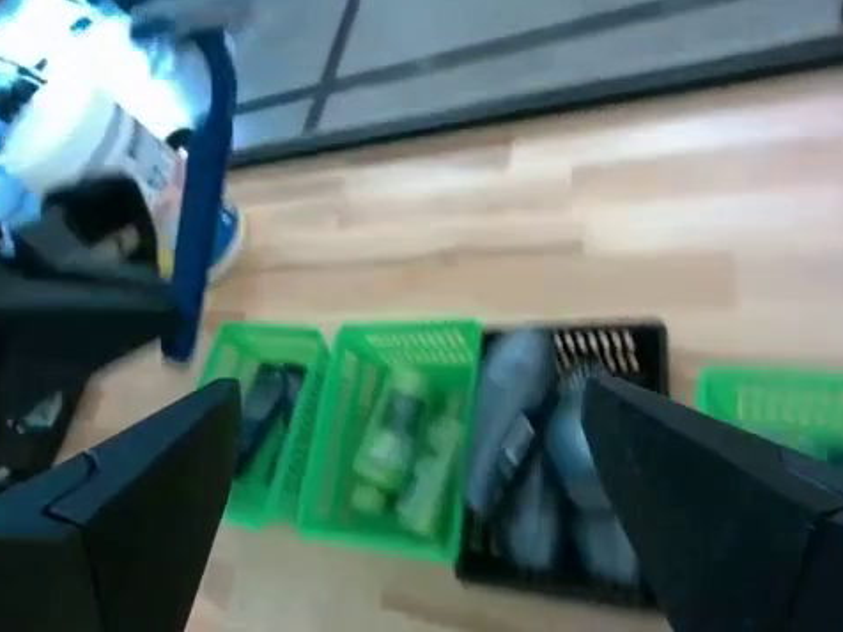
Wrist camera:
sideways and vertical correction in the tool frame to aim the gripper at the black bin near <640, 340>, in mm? Right by 147 millimetres, then down by 80 millimetres
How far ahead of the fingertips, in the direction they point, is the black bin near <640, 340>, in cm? 21.4 centimetres
